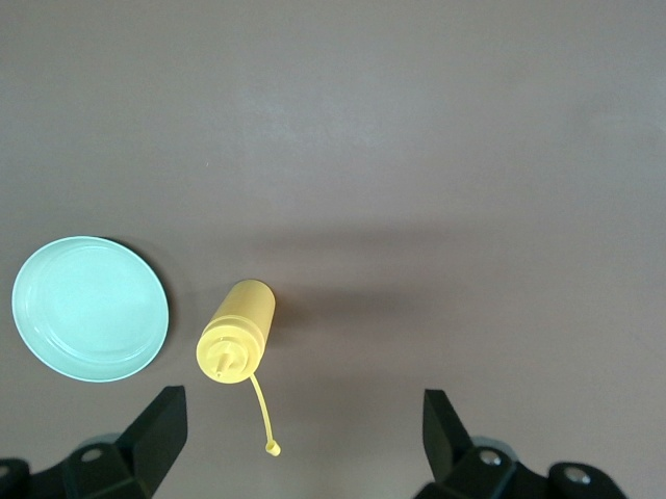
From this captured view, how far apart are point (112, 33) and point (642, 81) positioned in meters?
0.653

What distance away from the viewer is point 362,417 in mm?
586

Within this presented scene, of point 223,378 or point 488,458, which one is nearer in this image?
point 488,458

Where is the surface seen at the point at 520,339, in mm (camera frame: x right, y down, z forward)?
(263, 125, 568)

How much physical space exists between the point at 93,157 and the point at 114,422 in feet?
1.227

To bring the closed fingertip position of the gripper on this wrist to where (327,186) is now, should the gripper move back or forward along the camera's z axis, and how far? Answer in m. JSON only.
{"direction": "forward", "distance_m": 0.353}

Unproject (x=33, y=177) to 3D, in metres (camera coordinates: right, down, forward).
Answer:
(-0.383, -0.094, 0.506)

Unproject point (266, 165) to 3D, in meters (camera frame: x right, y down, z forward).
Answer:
(-0.087, -0.108, 0.510)

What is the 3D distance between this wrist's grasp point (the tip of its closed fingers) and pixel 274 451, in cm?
23.6

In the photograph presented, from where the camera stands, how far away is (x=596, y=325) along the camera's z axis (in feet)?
1.860

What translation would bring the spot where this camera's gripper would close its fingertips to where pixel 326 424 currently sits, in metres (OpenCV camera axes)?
(-0.003, 0.194, 0.423)

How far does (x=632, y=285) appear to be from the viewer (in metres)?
0.556

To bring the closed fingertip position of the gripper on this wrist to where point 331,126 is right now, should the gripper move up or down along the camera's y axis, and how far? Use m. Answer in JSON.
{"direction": "up", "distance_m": 0.216}

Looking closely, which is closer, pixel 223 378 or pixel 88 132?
pixel 223 378

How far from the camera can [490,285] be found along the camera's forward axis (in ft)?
1.804

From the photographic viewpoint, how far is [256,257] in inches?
21.00

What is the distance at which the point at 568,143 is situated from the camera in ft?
1.689

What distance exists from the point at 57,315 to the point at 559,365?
70.2cm

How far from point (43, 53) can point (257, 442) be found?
58.1cm

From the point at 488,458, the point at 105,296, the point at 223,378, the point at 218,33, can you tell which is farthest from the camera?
the point at 105,296

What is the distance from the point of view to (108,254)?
519 millimetres

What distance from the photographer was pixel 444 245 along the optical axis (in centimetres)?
53.7

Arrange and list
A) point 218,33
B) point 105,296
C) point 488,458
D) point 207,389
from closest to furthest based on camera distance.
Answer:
point 488,458
point 218,33
point 105,296
point 207,389

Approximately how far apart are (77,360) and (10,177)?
0.829 feet

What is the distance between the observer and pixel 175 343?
1.821ft

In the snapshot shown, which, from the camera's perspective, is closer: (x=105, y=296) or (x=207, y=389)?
(x=105, y=296)

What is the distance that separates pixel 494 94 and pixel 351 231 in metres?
0.249
